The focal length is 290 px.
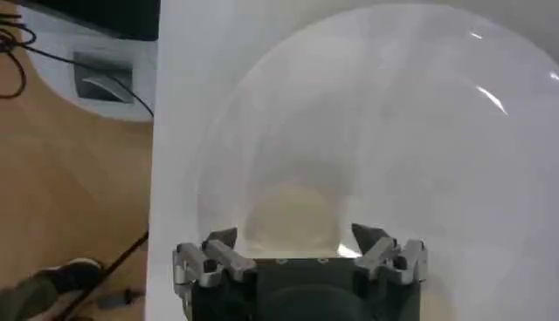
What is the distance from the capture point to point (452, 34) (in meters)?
0.202

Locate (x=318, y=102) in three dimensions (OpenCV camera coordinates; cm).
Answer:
(2.9, -4.9, 22.6)

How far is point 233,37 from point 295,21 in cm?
5.3

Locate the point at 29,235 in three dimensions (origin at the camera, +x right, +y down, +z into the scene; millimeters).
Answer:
(-998, 278, 1111)

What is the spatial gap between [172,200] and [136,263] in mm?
1014

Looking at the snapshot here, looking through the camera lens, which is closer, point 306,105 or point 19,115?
point 306,105

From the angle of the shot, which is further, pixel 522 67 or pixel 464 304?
pixel 464 304

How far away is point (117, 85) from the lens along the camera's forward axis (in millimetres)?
768

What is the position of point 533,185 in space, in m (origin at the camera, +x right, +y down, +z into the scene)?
(0.200, 0.016, 0.223)

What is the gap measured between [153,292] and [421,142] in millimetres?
279

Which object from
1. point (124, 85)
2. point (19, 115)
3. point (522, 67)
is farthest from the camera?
point (19, 115)

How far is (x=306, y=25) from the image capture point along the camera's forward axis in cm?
23.3

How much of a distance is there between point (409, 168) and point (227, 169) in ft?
0.490

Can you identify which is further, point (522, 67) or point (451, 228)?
point (451, 228)

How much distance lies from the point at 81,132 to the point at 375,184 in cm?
115.4

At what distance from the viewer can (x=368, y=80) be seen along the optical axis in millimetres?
220

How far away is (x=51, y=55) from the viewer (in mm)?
689

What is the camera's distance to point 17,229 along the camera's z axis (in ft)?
3.644

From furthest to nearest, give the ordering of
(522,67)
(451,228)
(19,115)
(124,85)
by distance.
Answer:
(19,115)
(124,85)
(451,228)
(522,67)

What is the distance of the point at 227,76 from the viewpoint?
0.798 ft

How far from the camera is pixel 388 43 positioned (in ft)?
0.686

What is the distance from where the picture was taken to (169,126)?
25.2 centimetres

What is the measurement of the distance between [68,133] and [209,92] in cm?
108.5
